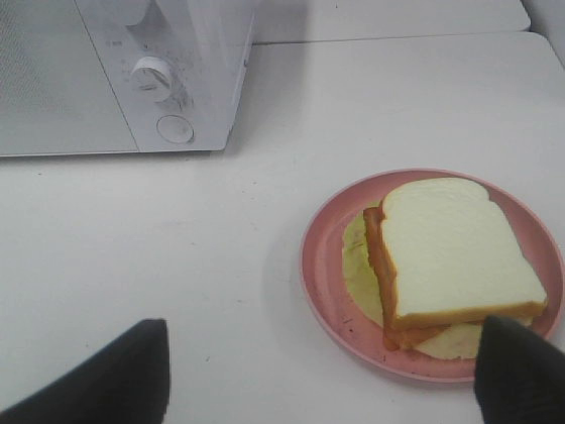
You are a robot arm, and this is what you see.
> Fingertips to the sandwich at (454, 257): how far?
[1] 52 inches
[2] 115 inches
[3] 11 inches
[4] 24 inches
3
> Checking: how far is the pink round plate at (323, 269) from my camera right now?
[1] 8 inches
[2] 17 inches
2
